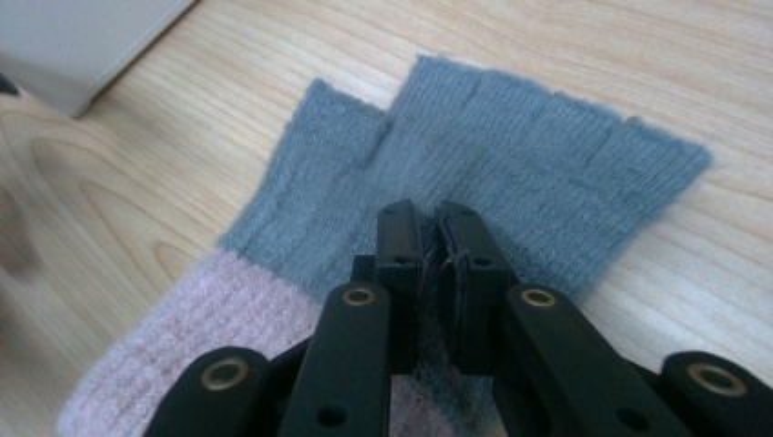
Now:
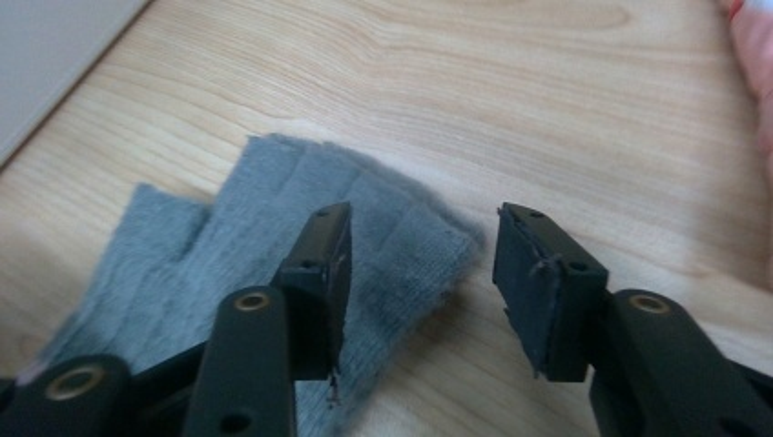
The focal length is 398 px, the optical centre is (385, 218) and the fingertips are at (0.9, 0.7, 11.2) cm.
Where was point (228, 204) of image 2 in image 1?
[408, 116]
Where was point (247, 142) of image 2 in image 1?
[416, 62]
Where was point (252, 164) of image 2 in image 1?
[427, 81]
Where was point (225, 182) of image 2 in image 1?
[398, 96]
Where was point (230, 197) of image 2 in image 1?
[408, 110]
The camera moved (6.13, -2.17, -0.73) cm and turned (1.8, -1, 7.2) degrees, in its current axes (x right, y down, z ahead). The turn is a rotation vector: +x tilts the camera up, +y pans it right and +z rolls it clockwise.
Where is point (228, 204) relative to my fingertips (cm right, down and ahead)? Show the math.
Match in image 1: (408, 116)
Lens distortion: small
Corrected for the turn = (408, 116) rotated by (-1.8, 1, -7.2) degrees = (403, 127)
Shift in x = 403 - 228 = 175 px
Pixels from centre = 403 - 385 = 18 px
Depth = (focal length * move right - pixels from centre * move ahead) / shift = (398 * 6.13 - 18 * (-0.73)) / 175 = (2439.74 - (-13.14)) / 175 = 2452.88 / 175 = 14.0 cm
Right of the camera = (x - centre x) * depth / focal length = (228 - 385) * 14.0 / 398 = -5.5 cm
Down from the camera = (y - centre y) * depth / focal length = (204 - 218) * 14.0 / 398 = -0.5 cm
Offset = (right, down, depth) - fingertips = (-5.5, -0.5, 14.0) - (0.9, 0.7, 11.2) = (-6.4, -1.2, 2.8) cm
Would the fingertips close on that exact spot? no
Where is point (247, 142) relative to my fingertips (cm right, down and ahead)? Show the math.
Match in image 1: (416, 62)
Lens distortion: small
Corrected for the turn = (416, 62) rotated by (-1.8, 1, -7.2) degrees = (404, 73)
Shift in x = 404 - 247 = 157 px
Pixels from centre = 404 - 385 = 19 px
Depth = (focal length * move right - pixels from centre * move ahead) / shift = (398 * 6.13 - 19 * (-0.73)) / 157 = (2439.74 - (-13.87)) / 157 = 2453.61 / 157 = 15.6 cm
Right of the camera = (x - centre x) * depth / focal length = (247 - 385) * 15.6 / 398 = -5.4 cm
Down from the camera = (y - centre y) * depth / focal length = (142 - 218) * 15.6 / 398 = -3.0 cm
Offset = (right, down, depth) - fingertips = (-5.4, -3.0, 15.6) - (0.9, 0.7, 11.2) = (-6.3, -3.7, 4.4) cm
Would the fingertips close on that exact spot? no
